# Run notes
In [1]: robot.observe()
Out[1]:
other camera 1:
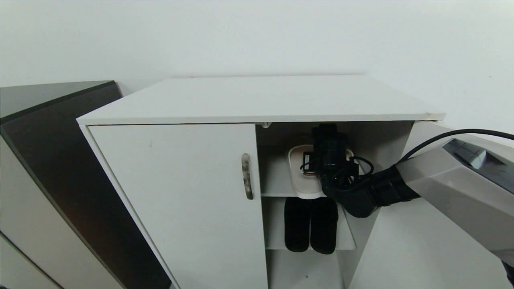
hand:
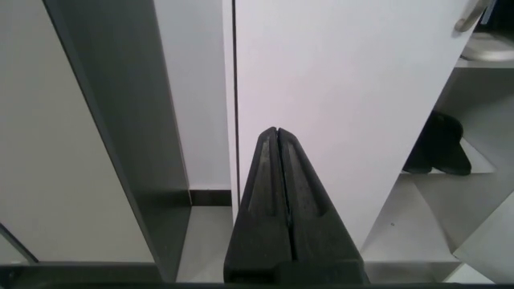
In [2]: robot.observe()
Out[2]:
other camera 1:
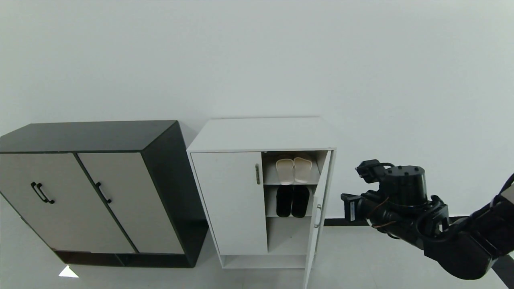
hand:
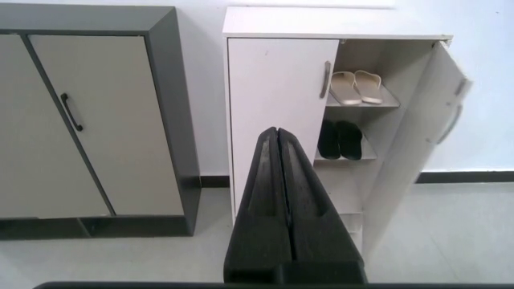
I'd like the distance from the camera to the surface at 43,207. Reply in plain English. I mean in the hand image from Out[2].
Estimated at 875 millimeters.
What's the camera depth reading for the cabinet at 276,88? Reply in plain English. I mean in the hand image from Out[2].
Close to 627 millimeters.
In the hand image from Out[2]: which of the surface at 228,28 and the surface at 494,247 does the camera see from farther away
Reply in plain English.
The surface at 494,247 is farther.
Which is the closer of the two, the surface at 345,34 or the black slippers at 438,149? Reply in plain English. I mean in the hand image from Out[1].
The surface at 345,34, by the look of it.
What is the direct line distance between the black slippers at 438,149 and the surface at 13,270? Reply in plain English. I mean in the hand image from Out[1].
919 millimeters
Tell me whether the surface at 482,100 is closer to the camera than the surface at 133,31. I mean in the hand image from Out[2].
no
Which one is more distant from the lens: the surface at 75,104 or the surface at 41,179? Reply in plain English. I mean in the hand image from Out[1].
That's the surface at 41,179.
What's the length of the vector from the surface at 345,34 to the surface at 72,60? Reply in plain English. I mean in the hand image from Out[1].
I get 280 millimeters.
